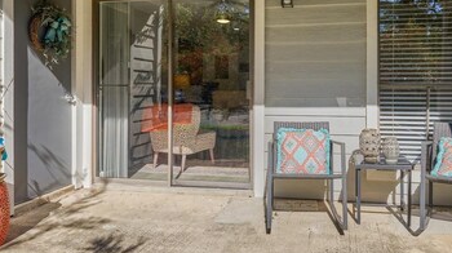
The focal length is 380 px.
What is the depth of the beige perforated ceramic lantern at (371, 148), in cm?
324.4
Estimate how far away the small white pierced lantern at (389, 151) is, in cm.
317.0
